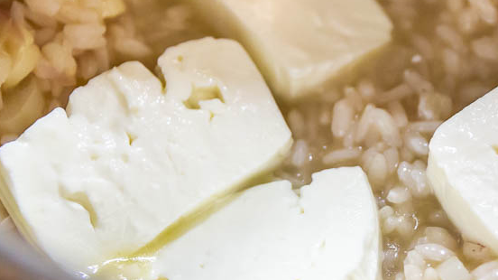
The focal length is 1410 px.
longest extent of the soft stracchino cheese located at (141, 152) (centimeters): 5.4
